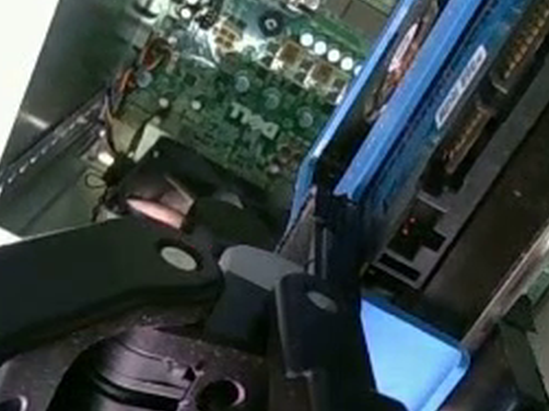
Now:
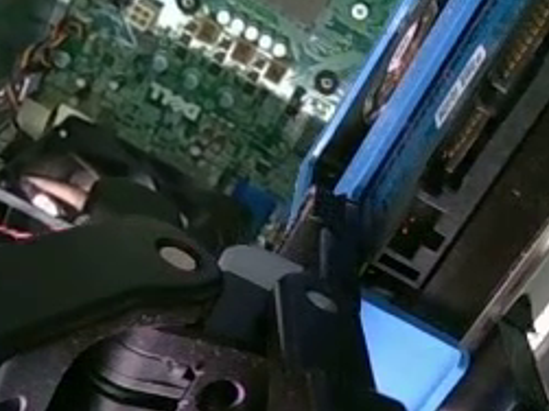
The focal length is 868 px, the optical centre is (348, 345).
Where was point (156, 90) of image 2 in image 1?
[236, 110]
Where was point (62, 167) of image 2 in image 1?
[154, 187]
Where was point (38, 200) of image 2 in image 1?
hidden
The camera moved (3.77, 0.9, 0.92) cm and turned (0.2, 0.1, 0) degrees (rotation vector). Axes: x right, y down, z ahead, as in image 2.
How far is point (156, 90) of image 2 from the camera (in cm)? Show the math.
Match in image 1: (236, 110)
Lens distortion: small
Without the rotation = (236, 110) rotated by (-0.2, -0.1, 0) degrees = (235, 113)
Parallax in x = 235 − 156 = 79 px
Pixels from centre = 235 − 348 = -113 px
Depth = (focal length × move right − pixels from centre × move ahead) ÷ parallax = (868 × 3.77 − (-113) × 0.92) ÷ 79 = (3272.36 − (-103.96)) ÷ 79 = 3376.32 ÷ 79 = 42.7 cm
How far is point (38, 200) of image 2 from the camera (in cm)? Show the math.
Match in image 1: hidden, so can't triangulate
Depth ≈ 32.2 cm
